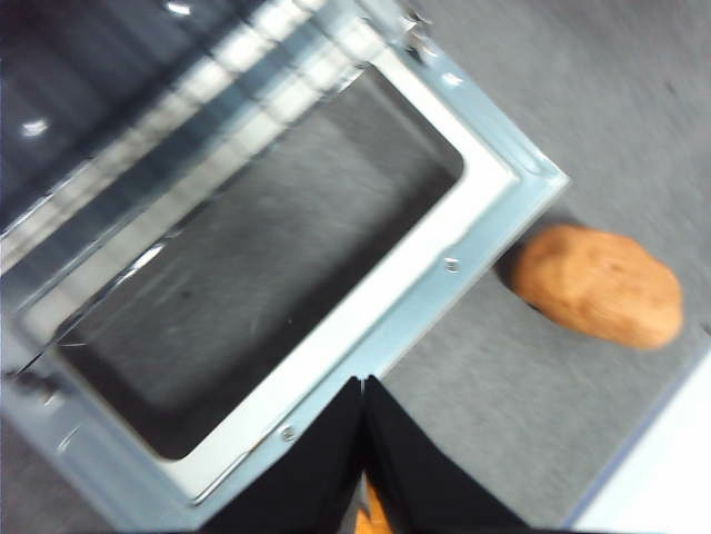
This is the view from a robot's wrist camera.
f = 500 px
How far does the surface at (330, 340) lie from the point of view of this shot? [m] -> Roughly 0.264 m from the viewpoint.
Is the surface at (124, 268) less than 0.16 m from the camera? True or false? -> False.
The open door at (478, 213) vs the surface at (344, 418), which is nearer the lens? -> It's the surface at (344, 418).
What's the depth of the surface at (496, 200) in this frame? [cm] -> The depth is 28.3 cm.
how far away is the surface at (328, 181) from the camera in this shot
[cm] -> 31.5 cm.
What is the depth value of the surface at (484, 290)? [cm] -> Approximately 32.2 cm.
